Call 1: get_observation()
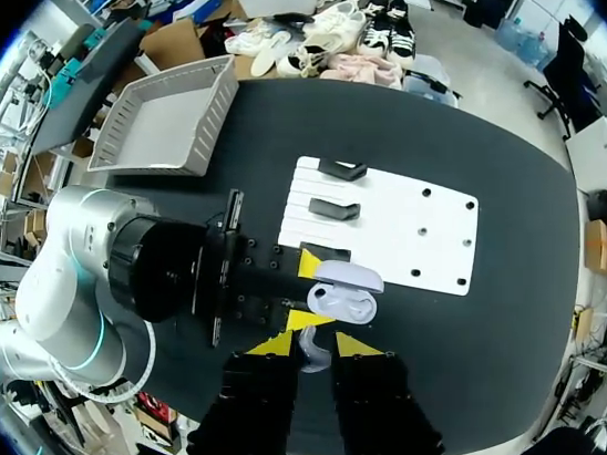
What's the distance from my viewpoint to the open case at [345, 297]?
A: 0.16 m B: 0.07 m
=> A
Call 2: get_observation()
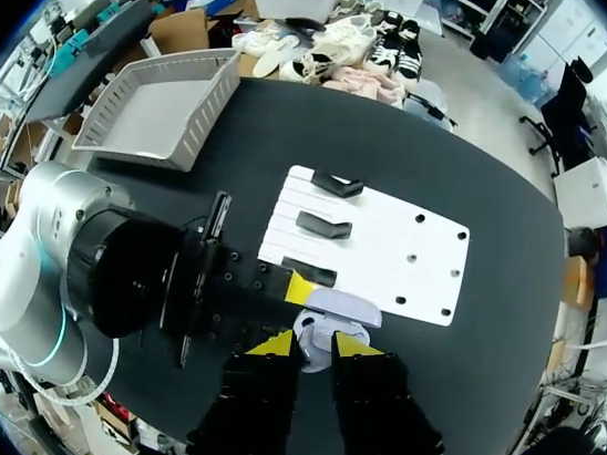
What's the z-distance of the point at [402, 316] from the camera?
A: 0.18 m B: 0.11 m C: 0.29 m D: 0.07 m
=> C
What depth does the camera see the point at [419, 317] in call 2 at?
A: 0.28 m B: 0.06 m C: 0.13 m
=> A
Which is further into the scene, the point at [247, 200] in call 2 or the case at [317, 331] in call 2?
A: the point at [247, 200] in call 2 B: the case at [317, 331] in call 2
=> A
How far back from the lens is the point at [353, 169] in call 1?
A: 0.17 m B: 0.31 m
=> B
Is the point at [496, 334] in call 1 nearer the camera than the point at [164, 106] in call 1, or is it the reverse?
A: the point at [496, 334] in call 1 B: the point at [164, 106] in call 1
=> A
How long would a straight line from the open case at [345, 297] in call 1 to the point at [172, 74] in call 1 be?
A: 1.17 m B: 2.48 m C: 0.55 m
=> C
